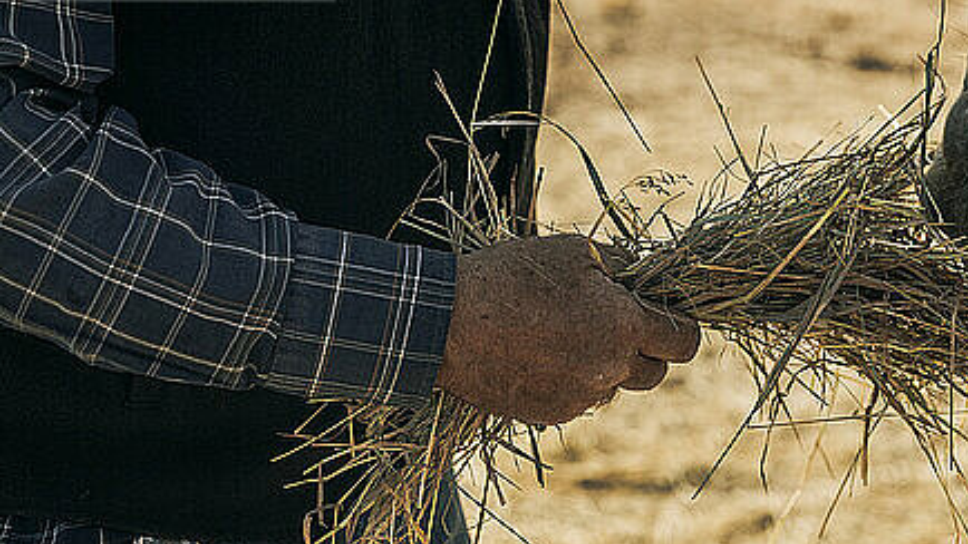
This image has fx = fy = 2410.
1. How far does the camera sit from the shirt cuff in metres? Number only.
0.994
2. Can you tell how far the dry straw seen at (799, 331) is from the camera in metres? Number only.
1.055
3. how far point (74, 268) from the dry straw seen at (799, 331)
I need it in metres. Number only.
0.311
4. What distance is point (172, 219) from the camera at in metres? Number only.
0.959
5. Estimate the camera's range to point (5, 496). I need it in metres. Number only.
1.046
